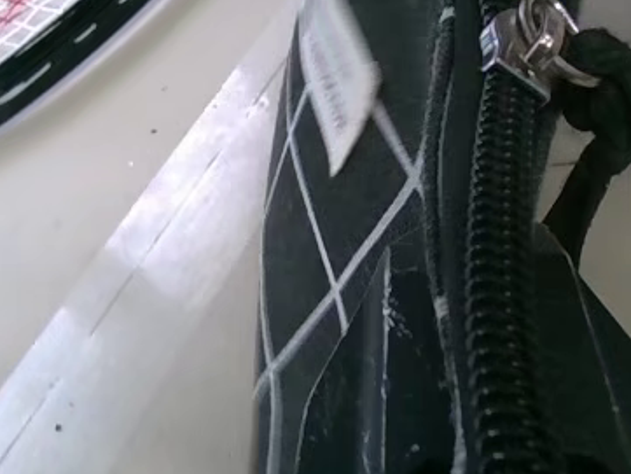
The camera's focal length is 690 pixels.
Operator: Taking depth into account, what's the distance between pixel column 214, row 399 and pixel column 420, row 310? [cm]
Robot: It comes to 12.5 centimetres.
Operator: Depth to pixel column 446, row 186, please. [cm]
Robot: Depth: 6.9 centimetres.
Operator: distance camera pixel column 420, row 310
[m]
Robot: I'd estimate 0.068 metres.
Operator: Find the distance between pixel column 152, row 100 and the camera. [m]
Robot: Approximately 0.291 metres.
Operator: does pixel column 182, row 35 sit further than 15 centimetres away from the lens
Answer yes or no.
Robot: Yes
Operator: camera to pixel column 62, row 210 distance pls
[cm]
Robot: I'd estimate 27.2 centimetres.
